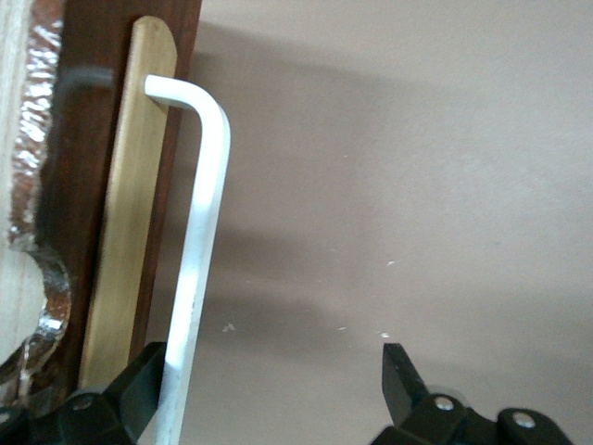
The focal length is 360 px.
Distance, the spot at pixel (279, 220) to the spot at pixel (532, 142) (inches)?
Answer: 7.4
What depth would a depth sensor at the camera report for the spot at pixel (532, 142) (inches)?
Answer: 9.7
What is the distance between the camera and the spot at pixel (279, 220) (inches)?
Answer: 10.8
